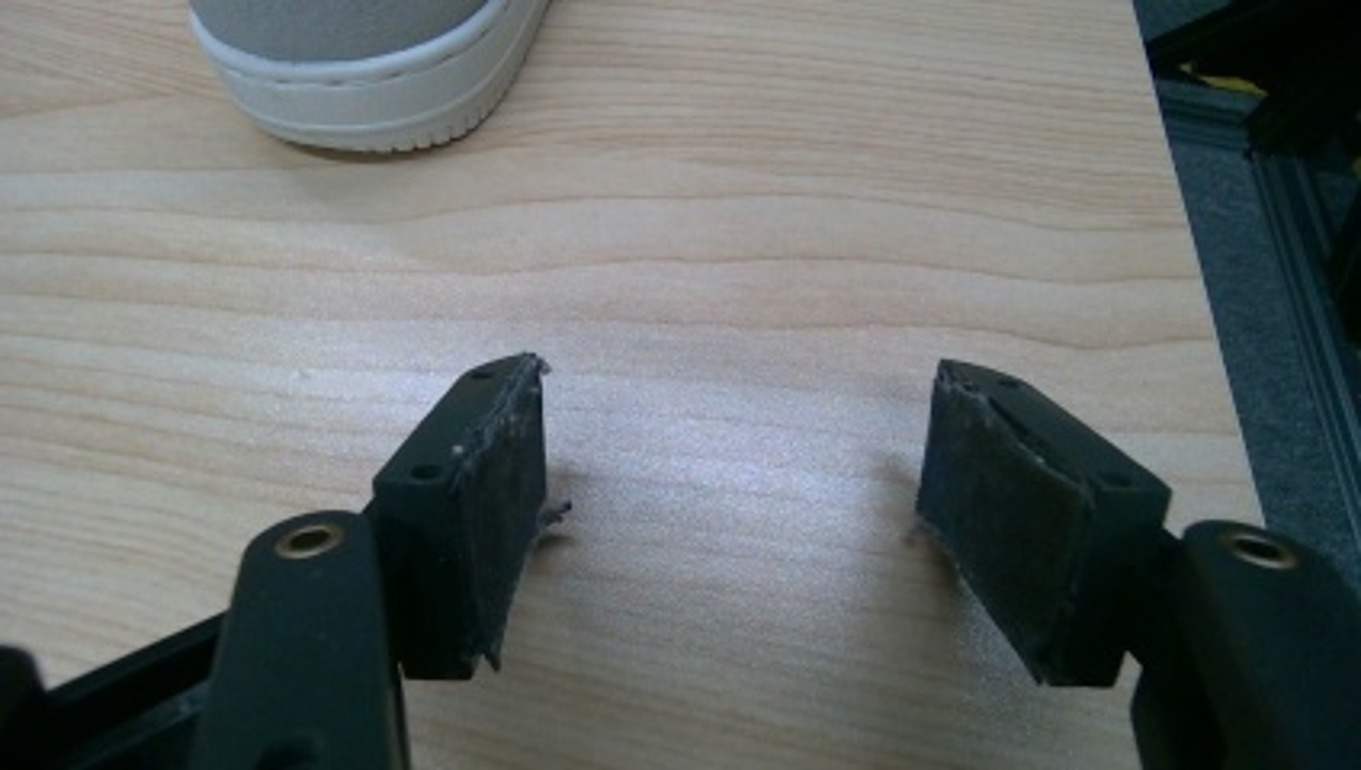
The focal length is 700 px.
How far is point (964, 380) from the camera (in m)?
0.085
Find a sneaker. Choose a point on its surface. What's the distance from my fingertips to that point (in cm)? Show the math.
Where the fingertips would meet: pixel (734, 425), depth: about 11.2 cm
Sneaker: pixel (370, 75), depth: about 12.1 cm
Ahead = object depth - fingertip depth = 12.1 - 11.2 = 0.9 cm
Right of the fingertips: about -6.3 cm
Down from the fingertips: about -6.1 cm
Distance = sqrt(ahead^2 + right^2 + down^2) = sqrt(0.9^2 + (-6.3)^2 + (-6.1)^2) = 8.8 cm
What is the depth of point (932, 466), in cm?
9.1
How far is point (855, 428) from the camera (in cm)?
11.3
